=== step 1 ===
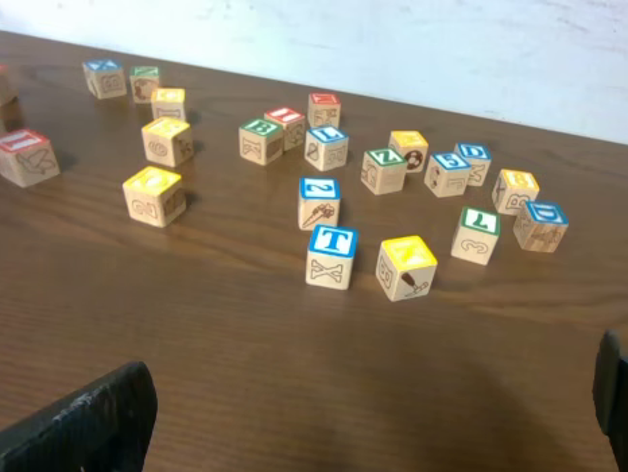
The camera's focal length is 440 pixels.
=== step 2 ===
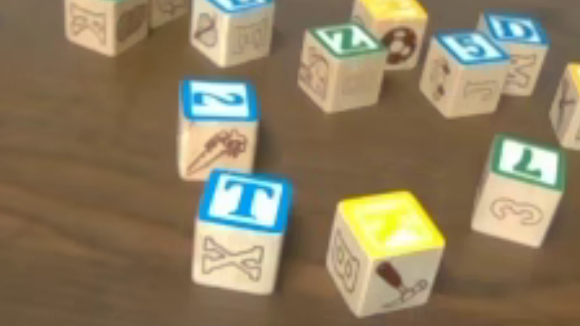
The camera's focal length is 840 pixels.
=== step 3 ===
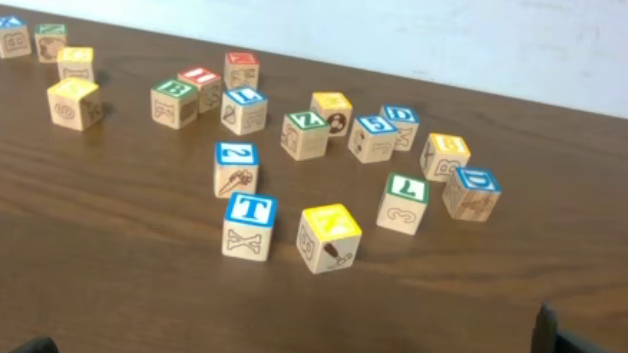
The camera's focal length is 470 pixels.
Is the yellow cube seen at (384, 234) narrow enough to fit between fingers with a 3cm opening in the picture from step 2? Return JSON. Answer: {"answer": false}
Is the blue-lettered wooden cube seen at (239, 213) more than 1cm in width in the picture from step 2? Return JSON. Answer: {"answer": true}
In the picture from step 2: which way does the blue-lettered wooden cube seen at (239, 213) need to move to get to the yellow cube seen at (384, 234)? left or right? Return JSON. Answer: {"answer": "right"}
